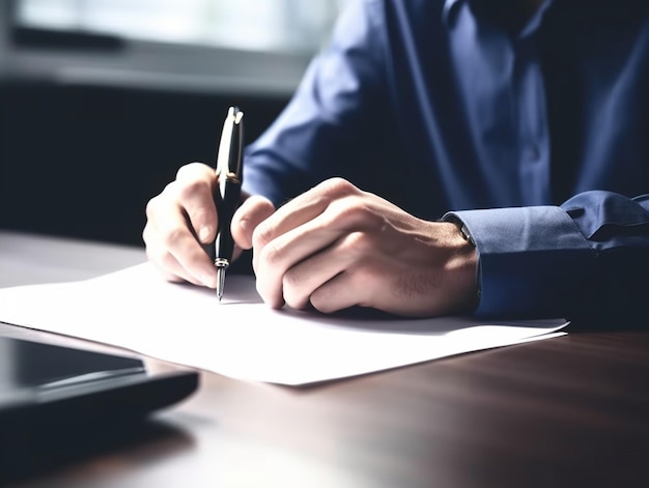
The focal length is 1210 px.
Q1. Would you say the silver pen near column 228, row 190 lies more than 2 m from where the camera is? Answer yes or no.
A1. No.

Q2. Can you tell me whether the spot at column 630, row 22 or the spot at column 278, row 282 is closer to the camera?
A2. The spot at column 278, row 282.

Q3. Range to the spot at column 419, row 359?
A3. About 0.638 m.

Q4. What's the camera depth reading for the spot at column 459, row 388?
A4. About 0.599 m.

